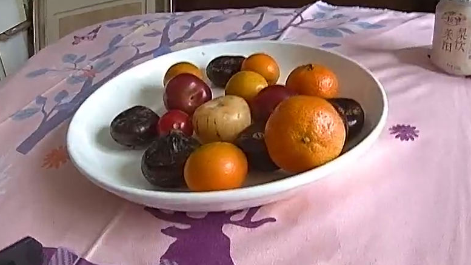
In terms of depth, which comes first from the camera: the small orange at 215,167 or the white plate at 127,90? the small orange
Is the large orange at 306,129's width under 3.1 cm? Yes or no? no
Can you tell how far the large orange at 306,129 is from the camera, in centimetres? 20.6 cm
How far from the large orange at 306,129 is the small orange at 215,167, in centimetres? 5.6 cm
